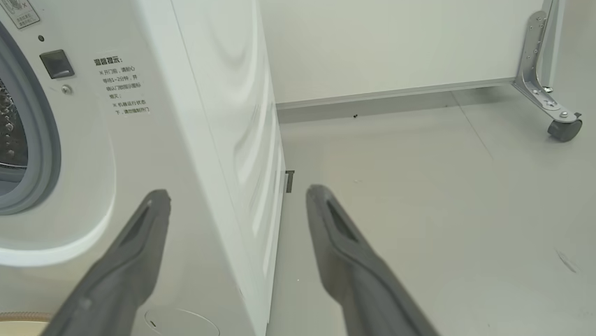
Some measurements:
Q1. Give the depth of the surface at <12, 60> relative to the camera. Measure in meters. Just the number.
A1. 0.258

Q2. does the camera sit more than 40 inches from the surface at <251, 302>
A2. No.

